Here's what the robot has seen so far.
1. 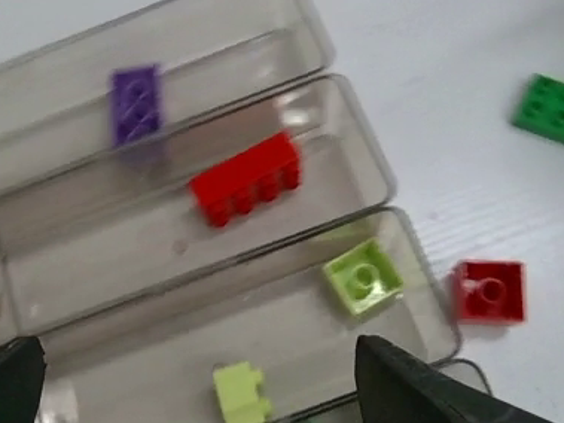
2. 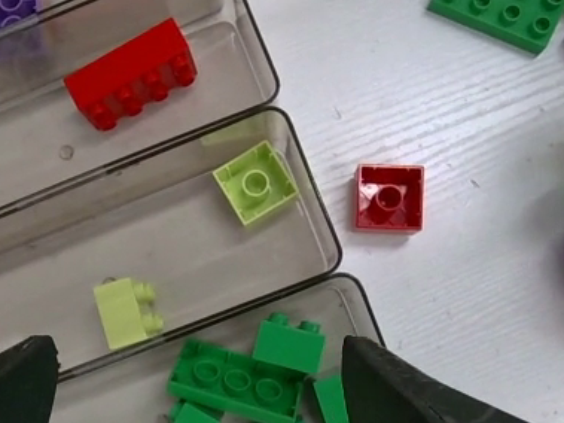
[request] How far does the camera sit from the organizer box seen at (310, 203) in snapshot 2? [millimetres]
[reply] 306 mm.
